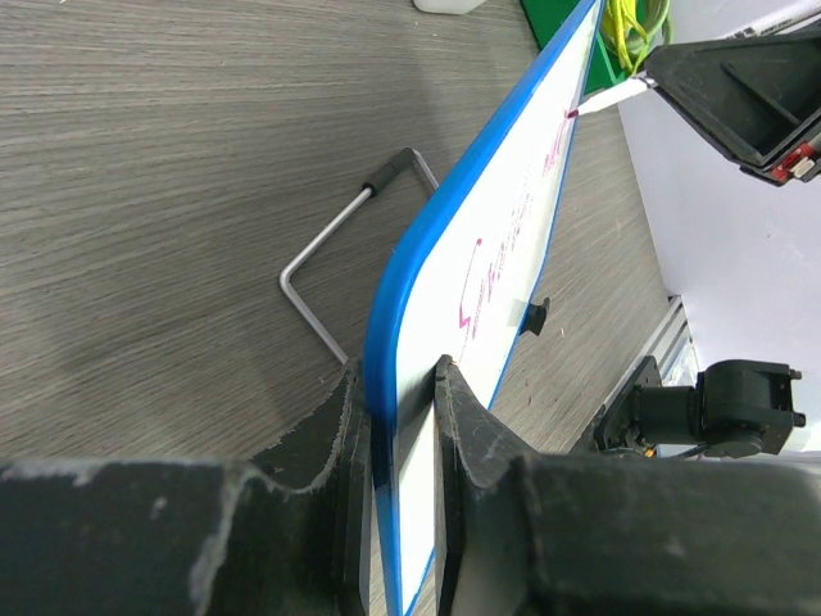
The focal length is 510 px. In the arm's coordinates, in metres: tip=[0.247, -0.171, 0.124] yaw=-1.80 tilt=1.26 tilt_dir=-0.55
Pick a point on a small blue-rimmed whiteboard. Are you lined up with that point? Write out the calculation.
Small blue-rimmed whiteboard: at (459, 279)
Going straight down, the gripper lands at: (224, 396)
Gap right in the image ≈ 0.000 m
Gap up in the image ≈ 0.024 m
Image right, in the arm's axes = (cos(yaw), sin(yaw)) = (cos(-1.80), sin(-1.80)) = (-0.227, -0.974)
Image up, in the arm's axes = (-sin(yaw), cos(yaw)) = (0.974, -0.227)
Move = gap right × image right + gap up × image up = 0.000 × (-0.227, -0.974) + 0.024 × (0.974, -0.227) = (0.023, -0.005) m
Goal = tip + move = (0.247, -0.171) + (0.023, -0.005) = (0.270, -0.176) m
Length of the move = √(0.023² + (-0.005)²) = 0.024 m
Lined up (within 0.02 m)? 0.024 ≥ 0.02, so no
